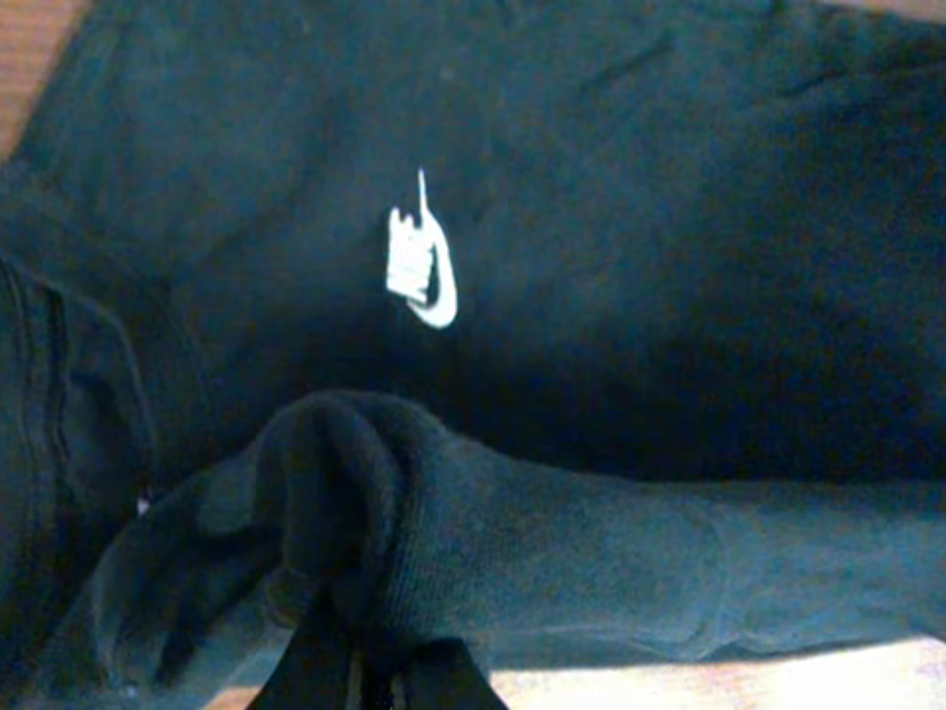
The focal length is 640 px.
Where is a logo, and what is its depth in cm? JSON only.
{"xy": [418, 243], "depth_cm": 21.2}
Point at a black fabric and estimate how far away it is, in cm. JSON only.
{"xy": [665, 470], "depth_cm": 22.1}
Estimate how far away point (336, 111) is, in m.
0.212
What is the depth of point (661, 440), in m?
0.223
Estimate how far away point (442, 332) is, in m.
0.212
